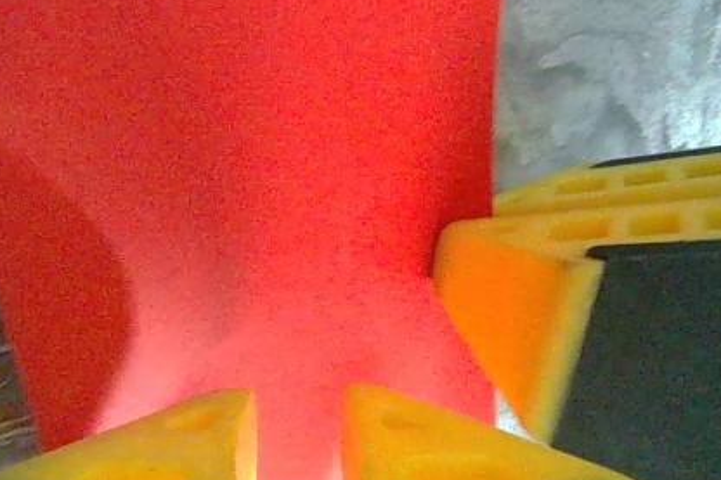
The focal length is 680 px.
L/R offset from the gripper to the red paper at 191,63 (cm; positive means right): -1.3
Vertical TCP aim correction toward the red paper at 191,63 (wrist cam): up
